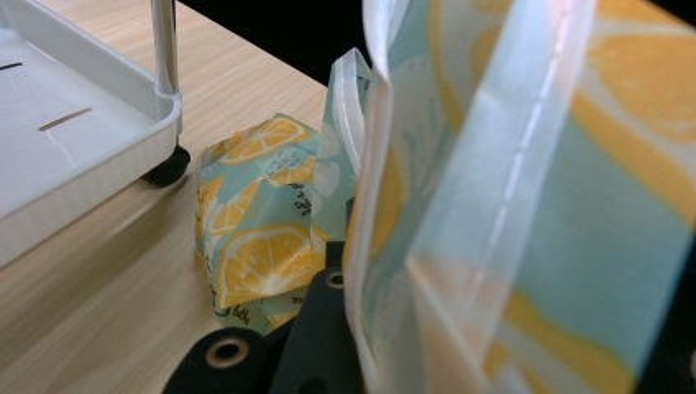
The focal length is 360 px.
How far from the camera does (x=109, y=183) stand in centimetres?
20.3

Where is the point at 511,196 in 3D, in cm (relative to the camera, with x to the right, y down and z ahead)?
(2.6, 0.0, 5.8)

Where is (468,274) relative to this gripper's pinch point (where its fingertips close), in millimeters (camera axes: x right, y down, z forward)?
(10, 5, -56)

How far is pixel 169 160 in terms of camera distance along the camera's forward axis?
25.4cm

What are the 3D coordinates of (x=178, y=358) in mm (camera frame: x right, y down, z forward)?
(-99, 94, 206)

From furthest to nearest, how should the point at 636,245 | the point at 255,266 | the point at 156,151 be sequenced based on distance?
the point at 156,151 → the point at 255,266 → the point at 636,245

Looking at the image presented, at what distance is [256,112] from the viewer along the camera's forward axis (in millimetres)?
359

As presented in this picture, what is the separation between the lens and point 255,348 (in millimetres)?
64

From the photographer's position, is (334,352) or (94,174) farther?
(94,174)

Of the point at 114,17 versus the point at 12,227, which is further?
the point at 114,17

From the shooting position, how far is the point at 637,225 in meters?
0.053

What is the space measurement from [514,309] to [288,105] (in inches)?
14.05

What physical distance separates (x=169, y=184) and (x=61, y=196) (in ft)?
0.308

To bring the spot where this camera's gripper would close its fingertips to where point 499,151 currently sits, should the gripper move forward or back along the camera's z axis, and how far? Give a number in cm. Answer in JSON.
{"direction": "back", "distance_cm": 5.4}

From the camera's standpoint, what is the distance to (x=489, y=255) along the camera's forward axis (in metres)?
0.057

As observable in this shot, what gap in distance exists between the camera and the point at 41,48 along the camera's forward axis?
260 mm

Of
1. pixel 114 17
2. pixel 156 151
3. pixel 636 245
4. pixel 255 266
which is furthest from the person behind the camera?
pixel 114 17

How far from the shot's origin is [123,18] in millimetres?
381

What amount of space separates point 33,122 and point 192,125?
0.114 meters

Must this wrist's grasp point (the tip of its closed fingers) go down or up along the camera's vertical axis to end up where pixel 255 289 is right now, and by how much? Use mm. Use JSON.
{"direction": "down", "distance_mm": 33}

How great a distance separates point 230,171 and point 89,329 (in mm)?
124

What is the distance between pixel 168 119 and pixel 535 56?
21.6 centimetres

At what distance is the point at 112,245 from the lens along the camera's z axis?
0.233 meters

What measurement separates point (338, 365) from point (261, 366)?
13 millimetres

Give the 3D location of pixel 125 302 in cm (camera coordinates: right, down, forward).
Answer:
(-13.6, 6.4, 21.5)

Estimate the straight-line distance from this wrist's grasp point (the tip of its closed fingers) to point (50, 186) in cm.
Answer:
16.3

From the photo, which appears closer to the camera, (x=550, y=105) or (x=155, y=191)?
(x=550, y=105)
